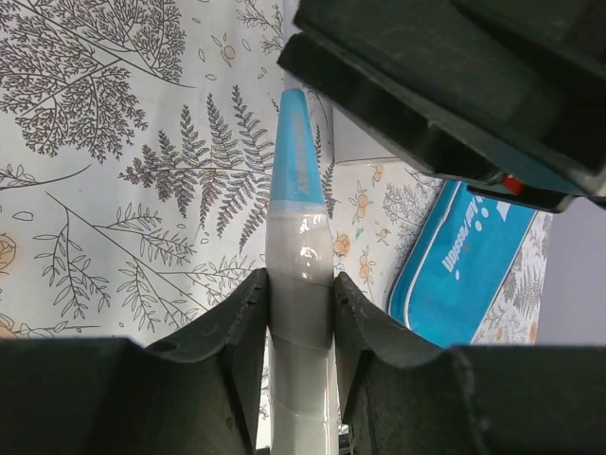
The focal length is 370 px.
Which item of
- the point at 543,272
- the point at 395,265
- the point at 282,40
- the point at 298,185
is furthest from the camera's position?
the point at 543,272

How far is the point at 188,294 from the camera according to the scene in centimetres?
21.1

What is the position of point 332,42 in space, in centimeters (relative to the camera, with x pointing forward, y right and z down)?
(8.5, 0.7, -4.3)

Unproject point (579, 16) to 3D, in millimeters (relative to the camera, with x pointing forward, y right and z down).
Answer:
(82, 62, -48)

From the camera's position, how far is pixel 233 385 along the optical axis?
0.218ft

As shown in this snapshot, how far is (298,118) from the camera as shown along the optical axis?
13.9cm

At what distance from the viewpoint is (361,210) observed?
313 mm

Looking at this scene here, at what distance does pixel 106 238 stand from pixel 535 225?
0.69 meters

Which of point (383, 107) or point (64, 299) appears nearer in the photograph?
point (383, 107)

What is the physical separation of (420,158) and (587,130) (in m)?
0.07

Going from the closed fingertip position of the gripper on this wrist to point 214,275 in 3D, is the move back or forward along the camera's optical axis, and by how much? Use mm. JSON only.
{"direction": "forward", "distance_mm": 73}

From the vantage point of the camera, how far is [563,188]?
0.09 metres

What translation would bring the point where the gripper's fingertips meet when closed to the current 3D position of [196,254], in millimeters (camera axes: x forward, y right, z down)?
(64, -60, -6)

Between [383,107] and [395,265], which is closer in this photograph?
[383,107]

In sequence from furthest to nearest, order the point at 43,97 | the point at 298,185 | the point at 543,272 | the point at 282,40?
the point at 543,272
the point at 282,40
the point at 43,97
the point at 298,185

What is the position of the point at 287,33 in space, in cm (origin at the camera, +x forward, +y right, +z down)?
(24.9, -1.2, -13.4)

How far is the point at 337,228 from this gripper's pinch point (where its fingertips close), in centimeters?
14.9

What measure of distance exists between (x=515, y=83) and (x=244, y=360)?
0.293 feet

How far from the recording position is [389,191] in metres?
0.34

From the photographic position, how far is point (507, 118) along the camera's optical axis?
8.7cm

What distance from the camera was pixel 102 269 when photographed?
0.18 meters

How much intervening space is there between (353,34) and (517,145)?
0.04 m

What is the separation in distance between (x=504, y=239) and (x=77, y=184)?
1.465ft

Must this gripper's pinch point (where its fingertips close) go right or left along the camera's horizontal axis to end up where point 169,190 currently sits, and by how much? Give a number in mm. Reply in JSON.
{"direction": "left", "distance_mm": 71}

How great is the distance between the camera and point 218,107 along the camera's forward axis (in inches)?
8.54

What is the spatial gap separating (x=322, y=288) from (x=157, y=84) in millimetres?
141

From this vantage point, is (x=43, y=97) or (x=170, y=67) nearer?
(x=43, y=97)
